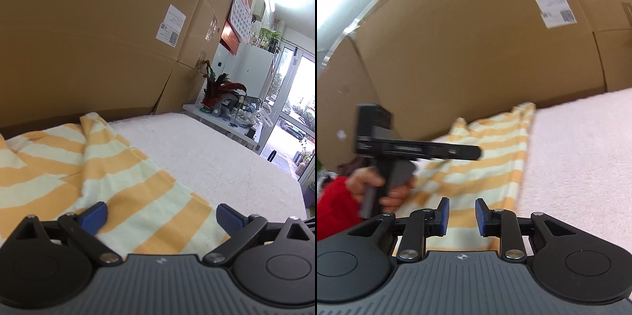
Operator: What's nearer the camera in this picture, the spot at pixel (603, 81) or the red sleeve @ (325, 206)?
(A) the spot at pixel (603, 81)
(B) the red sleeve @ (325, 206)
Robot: B
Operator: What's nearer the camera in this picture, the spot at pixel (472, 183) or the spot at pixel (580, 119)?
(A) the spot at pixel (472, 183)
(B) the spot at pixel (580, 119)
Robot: A
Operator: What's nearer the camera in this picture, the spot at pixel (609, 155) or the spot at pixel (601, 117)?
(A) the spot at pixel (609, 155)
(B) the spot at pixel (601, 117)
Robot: A
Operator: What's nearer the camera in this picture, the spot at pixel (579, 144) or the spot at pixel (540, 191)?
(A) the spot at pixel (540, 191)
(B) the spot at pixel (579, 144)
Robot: A
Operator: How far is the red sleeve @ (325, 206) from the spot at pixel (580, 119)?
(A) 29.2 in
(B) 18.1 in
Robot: B
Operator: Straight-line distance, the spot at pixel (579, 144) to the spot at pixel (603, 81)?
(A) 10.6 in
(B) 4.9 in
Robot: A
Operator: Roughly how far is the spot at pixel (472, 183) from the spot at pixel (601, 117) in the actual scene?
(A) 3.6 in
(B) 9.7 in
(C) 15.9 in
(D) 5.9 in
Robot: B
